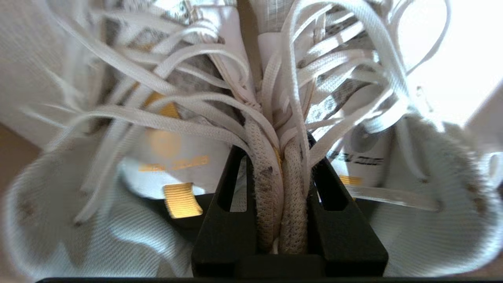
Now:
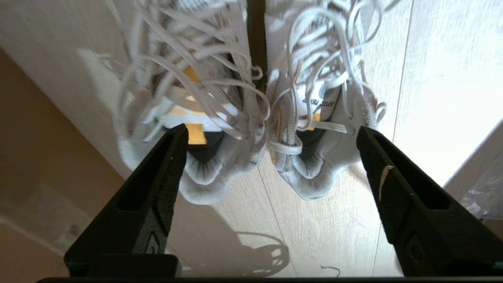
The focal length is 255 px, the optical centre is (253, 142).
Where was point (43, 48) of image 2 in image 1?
out of view
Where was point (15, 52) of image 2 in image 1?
out of view
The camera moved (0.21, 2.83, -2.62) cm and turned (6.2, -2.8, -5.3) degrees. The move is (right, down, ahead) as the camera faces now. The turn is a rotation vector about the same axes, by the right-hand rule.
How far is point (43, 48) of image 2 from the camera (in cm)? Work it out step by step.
Match in image 1: out of view, so can't triangulate
Depth by eye ≈ 22.4 cm
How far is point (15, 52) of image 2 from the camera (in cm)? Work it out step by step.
Match in image 1: out of view, so can't triangulate
Depth by eye ≈ 22.1 cm
